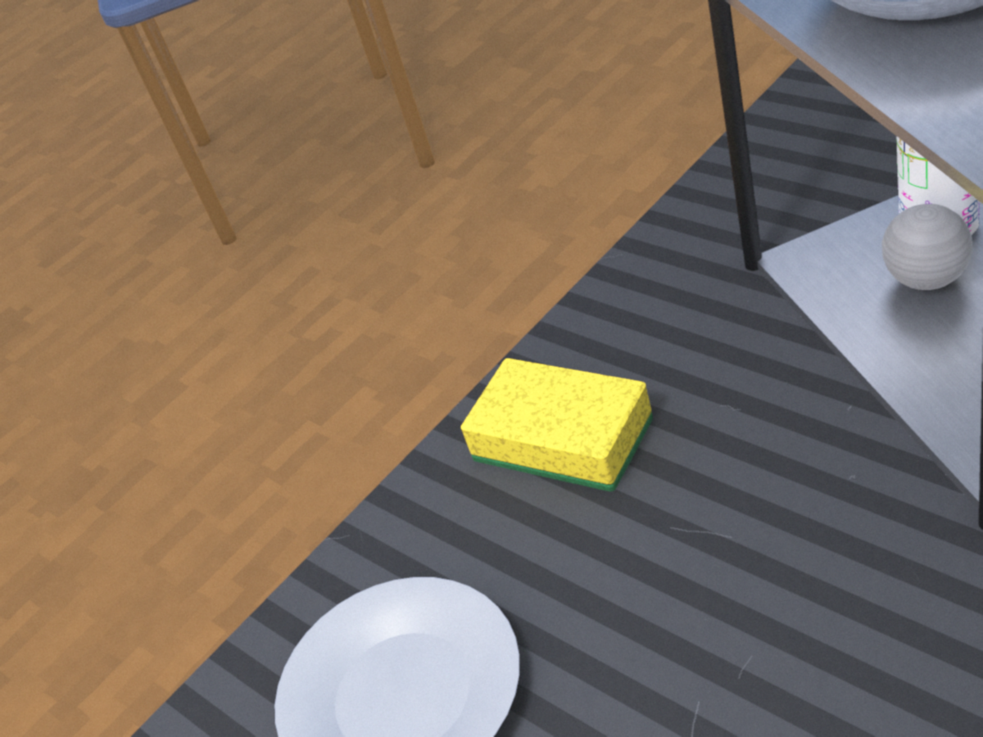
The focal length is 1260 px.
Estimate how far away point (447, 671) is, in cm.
71.9
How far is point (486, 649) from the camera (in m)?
0.71
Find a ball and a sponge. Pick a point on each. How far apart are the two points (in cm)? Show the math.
Ball: at (926, 246), depth ≈ 80.6 cm
Sponge: at (559, 423), depth ≈ 80.0 cm
Gap in the image plane ≈ 26.2 cm
Depth gap = 80.6 − 80.0 = 0.6 cm
Total distance = √(gap in the image plane² + depth gap²) = √(26.2² + 0.6²) = 26.2 cm
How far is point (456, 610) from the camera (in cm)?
73.9
